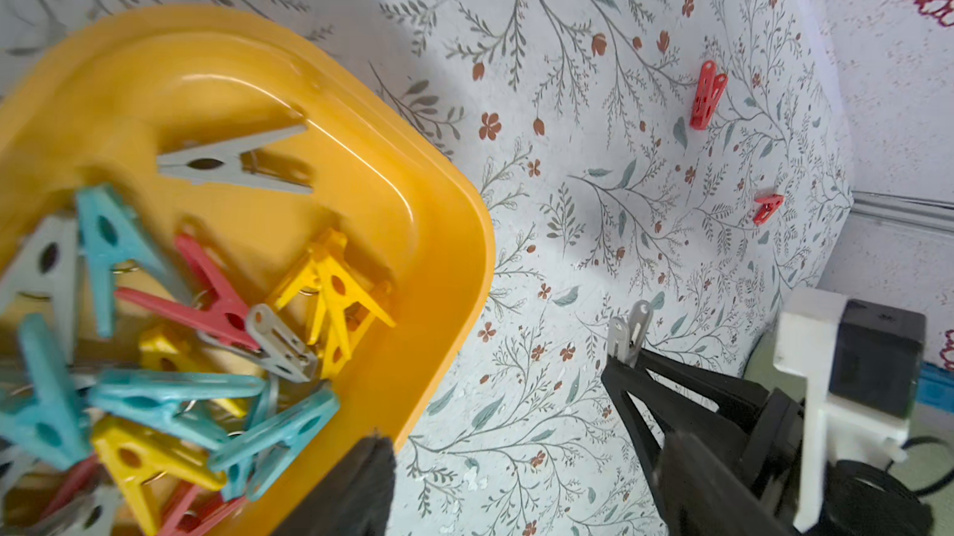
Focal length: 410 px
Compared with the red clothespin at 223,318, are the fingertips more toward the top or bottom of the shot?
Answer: The fingertips are closer to the bottom edge than the red clothespin at 223,318.
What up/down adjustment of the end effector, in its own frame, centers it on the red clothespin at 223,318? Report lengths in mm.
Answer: Shift 27 mm down.
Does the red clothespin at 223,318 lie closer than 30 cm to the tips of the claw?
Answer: yep
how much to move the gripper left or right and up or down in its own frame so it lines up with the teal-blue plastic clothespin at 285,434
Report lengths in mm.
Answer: Shift 122 mm left and 87 mm down.
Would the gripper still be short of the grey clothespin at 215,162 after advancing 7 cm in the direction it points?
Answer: yep
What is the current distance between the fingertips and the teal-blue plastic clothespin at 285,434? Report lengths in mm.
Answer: Looks like 167 mm.
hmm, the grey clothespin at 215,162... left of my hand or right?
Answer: Left, that's it.
